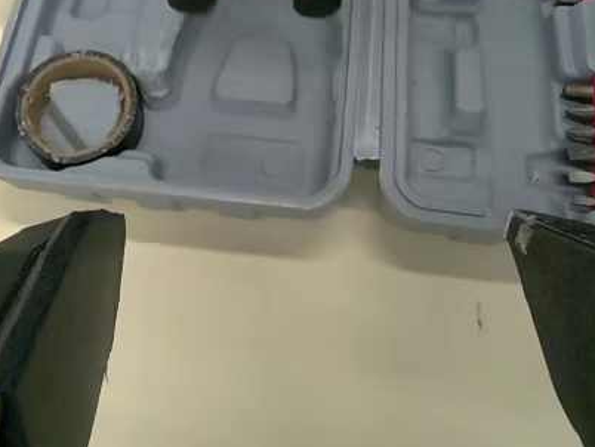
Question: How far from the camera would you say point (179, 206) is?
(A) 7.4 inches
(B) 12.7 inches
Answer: A

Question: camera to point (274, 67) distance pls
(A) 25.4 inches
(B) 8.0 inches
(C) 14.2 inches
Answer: B

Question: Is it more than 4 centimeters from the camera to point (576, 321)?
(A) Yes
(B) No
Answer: A

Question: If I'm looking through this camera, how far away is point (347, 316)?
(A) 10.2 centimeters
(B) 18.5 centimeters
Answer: B

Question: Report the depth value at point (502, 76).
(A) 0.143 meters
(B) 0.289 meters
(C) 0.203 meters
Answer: C

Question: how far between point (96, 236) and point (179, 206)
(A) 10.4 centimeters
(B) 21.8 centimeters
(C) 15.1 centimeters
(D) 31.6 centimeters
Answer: A

